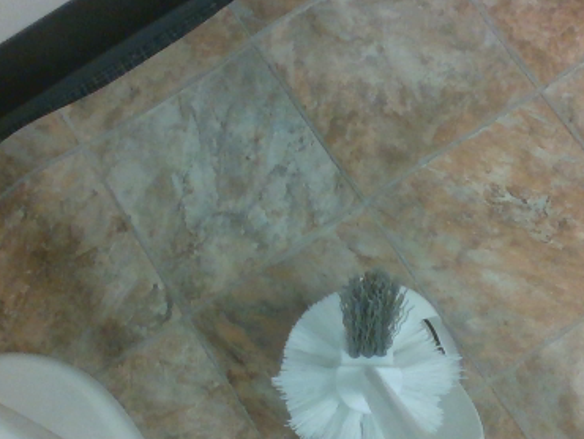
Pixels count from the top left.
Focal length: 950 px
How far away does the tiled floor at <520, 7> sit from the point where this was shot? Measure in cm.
95.3 cm

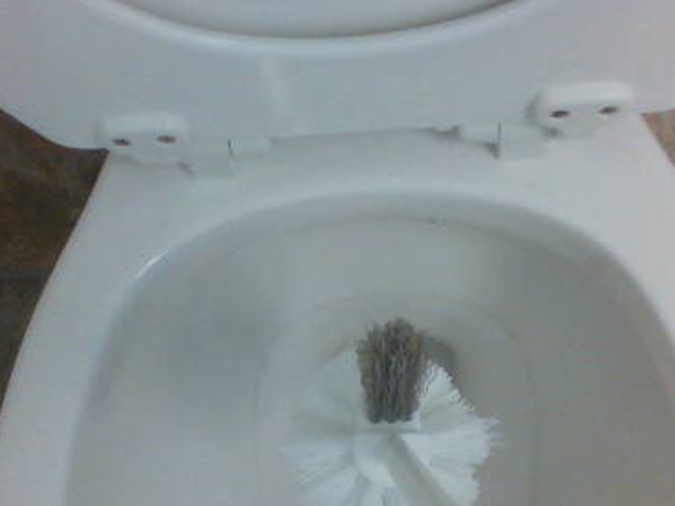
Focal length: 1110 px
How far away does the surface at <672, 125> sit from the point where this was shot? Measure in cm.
91.1 cm

